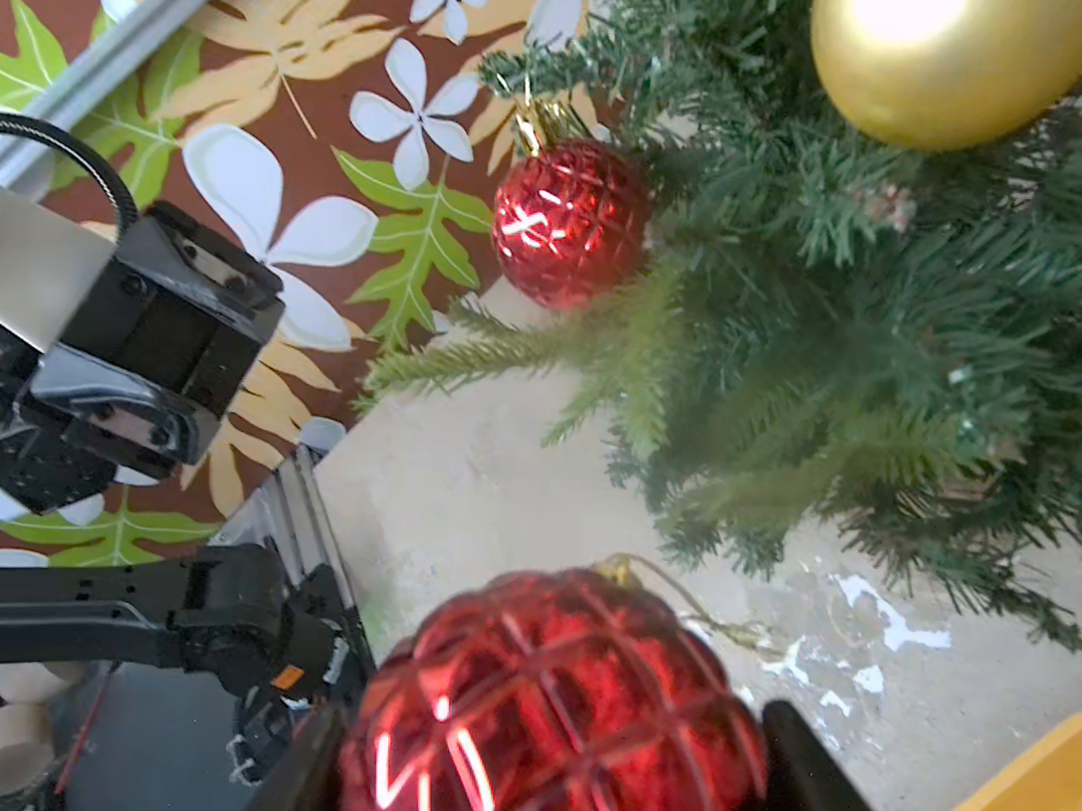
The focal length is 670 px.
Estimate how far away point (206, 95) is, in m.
0.640
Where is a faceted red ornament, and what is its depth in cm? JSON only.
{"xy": [552, 761], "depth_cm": 6.7}
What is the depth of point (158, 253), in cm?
26.2
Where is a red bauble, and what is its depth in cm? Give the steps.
Location: (572, 198)
Edge pixels: (499, 260), (644, 188)
Size in pixels = √((644 − 499)² + (260 − 188)²) = 162 px
True size ≈ 5.2 cm
Depth = focal length × true size ÷ size in pixels = 670 × 5.2 ÷ 162 = 21.5 cm
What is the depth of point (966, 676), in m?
0.352
